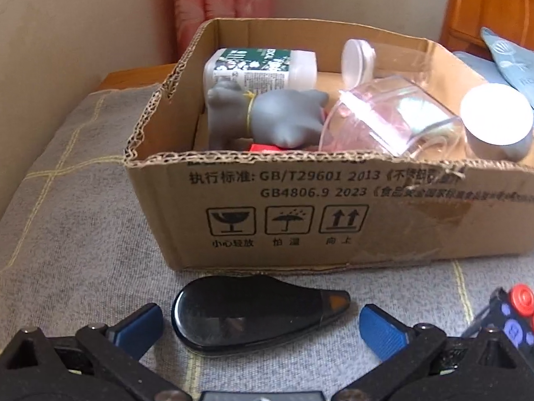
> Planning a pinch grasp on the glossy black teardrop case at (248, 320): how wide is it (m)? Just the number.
0.035
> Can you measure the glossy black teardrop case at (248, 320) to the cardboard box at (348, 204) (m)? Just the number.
0.066
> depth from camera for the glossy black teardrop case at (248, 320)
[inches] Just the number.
5.2
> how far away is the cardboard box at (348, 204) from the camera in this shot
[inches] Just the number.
4.8
